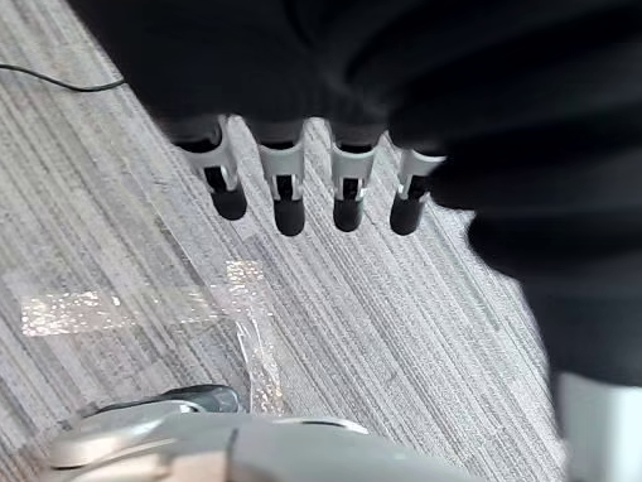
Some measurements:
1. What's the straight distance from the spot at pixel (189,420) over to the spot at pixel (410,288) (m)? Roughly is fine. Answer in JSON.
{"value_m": 0.47}
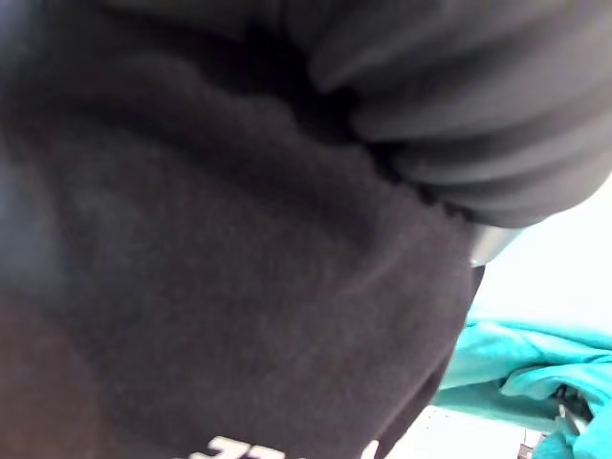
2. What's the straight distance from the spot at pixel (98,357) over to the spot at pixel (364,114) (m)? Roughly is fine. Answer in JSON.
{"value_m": 0.08}
